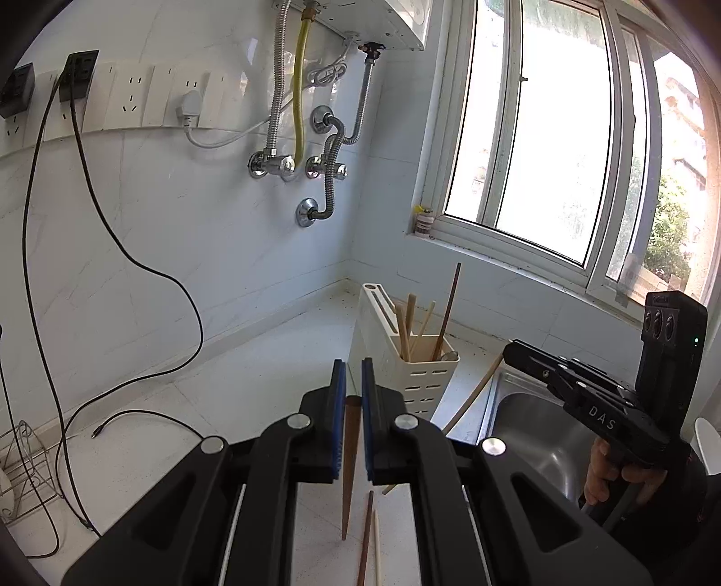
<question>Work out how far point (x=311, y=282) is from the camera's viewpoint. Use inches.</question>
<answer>approximately 27.3 inches</answer>
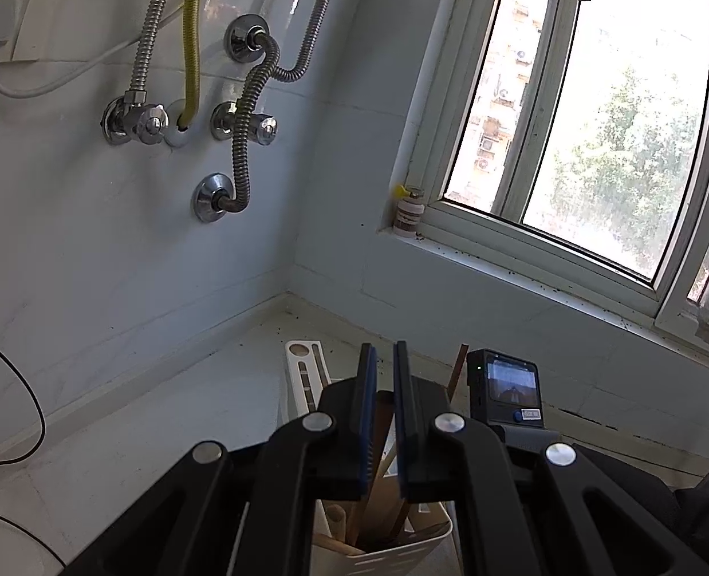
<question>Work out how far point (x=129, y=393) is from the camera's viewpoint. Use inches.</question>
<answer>approximately 15.2 inches</answer>
